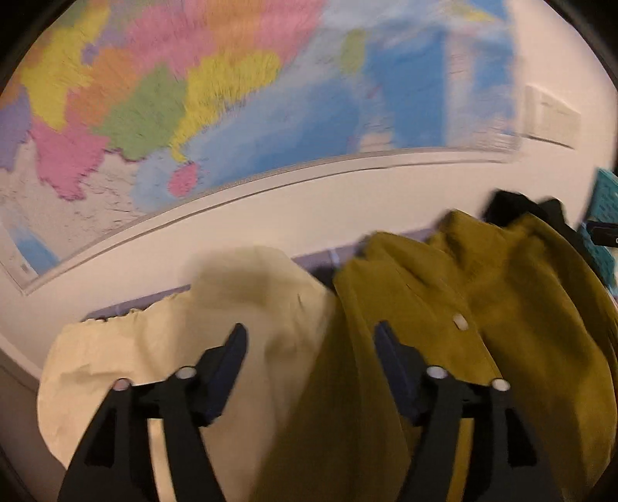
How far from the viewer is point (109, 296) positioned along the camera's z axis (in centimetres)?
23.1

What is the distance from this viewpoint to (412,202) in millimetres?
247

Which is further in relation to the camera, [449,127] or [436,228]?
[436,228]

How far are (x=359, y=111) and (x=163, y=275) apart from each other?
25.7cm

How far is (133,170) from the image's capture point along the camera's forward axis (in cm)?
15.1

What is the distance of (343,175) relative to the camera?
0.688ft

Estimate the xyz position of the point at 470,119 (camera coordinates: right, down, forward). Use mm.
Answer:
(181, -158, 181)

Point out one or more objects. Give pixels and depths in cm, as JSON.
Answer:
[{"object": "cream garment", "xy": [162, 355], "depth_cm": 15.2}]

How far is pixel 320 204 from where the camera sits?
226mm

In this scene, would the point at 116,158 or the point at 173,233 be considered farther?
the point at 173,233

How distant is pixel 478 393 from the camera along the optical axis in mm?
61

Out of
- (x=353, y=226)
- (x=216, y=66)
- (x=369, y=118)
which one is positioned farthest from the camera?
(x=353, y=226)

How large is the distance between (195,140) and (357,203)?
0.164 meters

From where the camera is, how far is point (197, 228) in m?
0.208

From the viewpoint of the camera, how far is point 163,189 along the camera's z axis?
17.3 cm

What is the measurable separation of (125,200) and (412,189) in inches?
11.41

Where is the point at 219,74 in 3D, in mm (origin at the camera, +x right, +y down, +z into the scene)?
(-63, -137, 125)

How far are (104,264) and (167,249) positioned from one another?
0.090 metres
